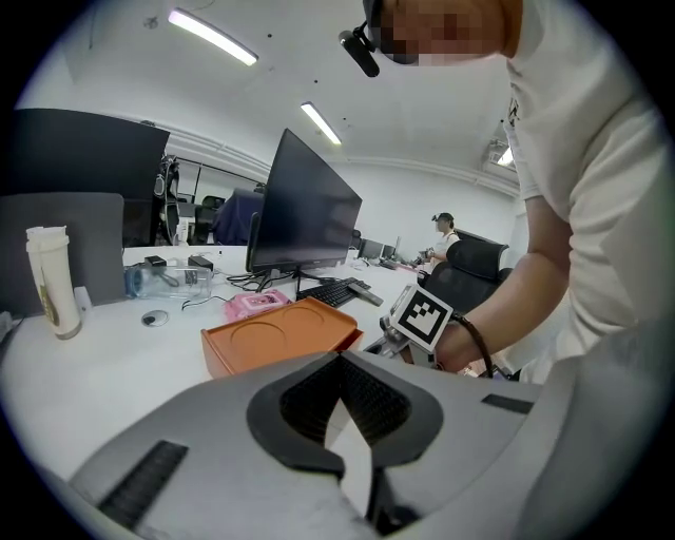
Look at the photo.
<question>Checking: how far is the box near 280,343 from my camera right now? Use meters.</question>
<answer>0.225 meters</answer>
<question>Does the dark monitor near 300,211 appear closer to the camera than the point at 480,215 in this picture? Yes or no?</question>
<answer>yes</answer>
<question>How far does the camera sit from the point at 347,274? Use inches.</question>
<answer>41.2 inches</answer>
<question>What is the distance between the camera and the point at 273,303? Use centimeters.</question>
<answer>40.8 centimeters</answer>
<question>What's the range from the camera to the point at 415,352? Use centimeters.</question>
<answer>17.2 centimeters</answer>
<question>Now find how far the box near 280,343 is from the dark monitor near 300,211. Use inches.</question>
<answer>15.2 inches</answer>
